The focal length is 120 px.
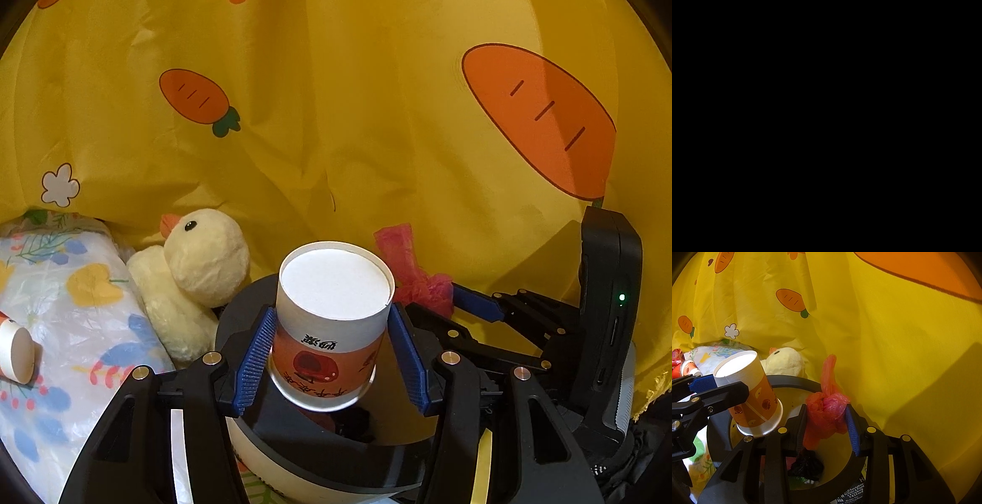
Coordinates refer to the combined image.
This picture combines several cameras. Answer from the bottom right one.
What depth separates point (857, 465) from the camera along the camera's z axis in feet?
0.350

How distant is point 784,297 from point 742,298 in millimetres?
162

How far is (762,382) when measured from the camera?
0.101 metres

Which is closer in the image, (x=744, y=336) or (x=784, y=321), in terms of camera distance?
(x=744, y=336)

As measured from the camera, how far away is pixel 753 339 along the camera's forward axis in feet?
1.257

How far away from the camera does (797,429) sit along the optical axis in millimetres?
78

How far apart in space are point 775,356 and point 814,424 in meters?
0.285

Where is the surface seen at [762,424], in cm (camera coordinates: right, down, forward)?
(-6.7, 4.8, 10.6)

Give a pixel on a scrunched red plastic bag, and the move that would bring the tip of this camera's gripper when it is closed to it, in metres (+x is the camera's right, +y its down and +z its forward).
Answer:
(827, 408), offset (0.000, -0.008, -0.017)

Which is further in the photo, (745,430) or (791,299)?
(791,299)

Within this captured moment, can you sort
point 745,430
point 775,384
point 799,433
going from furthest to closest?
point 775,384 → point 745,430 → point 799,433

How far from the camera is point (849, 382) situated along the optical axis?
19.5 cm

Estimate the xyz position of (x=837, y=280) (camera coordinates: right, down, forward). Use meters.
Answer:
(0.019, -0.157, 0.144)

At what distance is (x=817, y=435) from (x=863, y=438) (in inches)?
2.20

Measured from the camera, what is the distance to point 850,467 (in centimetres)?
10.5

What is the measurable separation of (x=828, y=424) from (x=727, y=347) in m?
0.502

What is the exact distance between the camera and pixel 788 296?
1.166 feet

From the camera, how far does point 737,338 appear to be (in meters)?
0.336
